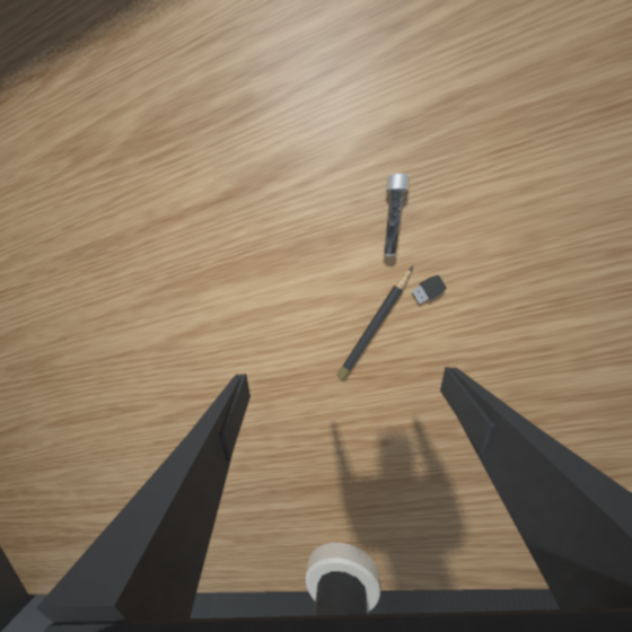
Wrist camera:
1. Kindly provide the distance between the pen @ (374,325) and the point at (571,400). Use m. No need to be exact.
0.20 m
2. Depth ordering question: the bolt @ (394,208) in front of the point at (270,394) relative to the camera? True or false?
true
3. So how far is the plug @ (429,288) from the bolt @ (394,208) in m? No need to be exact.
0.08 m
